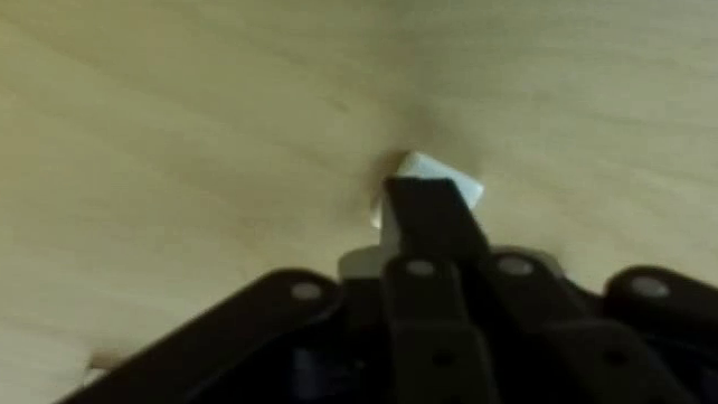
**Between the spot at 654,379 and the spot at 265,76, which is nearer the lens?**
the spot at 654,379

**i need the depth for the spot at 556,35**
173 mm

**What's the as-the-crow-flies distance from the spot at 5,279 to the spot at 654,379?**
138 mm

